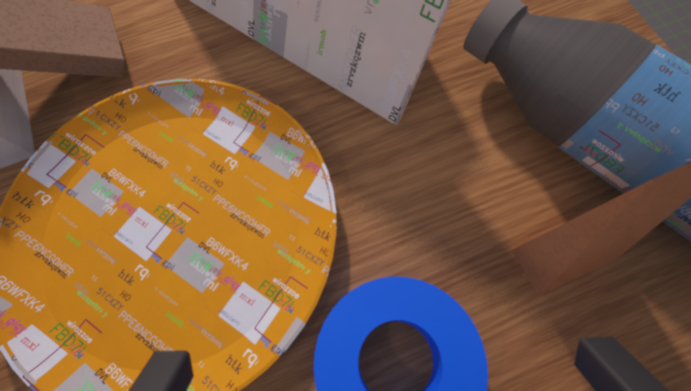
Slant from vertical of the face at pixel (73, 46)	55°
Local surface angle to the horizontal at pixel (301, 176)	22°
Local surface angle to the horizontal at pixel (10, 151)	90°
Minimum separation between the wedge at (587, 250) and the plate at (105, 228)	8 cm
